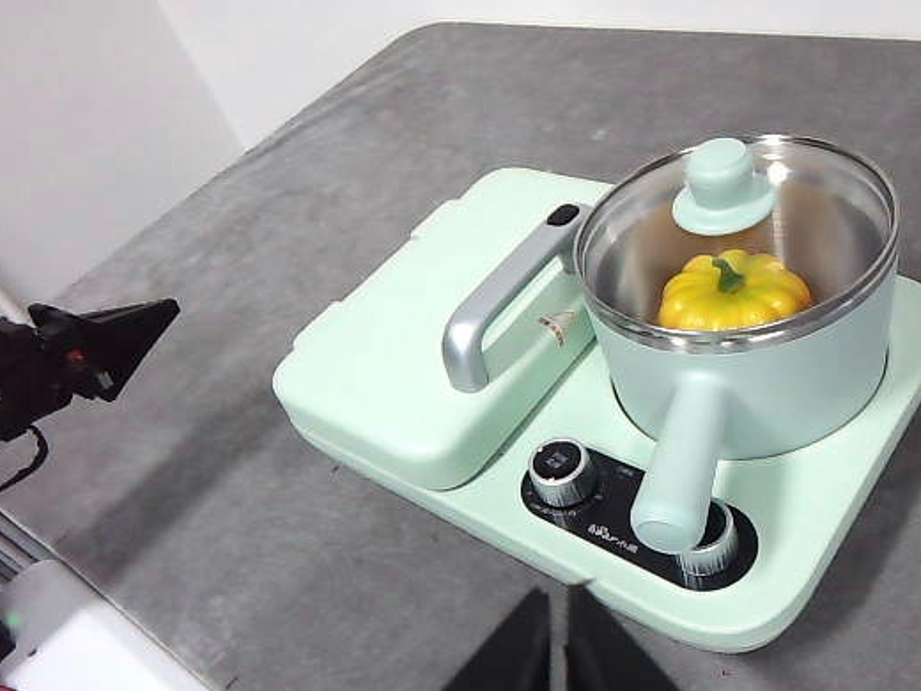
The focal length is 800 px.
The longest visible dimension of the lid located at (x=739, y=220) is 15.2 cm.
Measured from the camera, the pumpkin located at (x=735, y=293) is 41.9 cm away.
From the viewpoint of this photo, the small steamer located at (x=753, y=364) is 36.1 cm away.
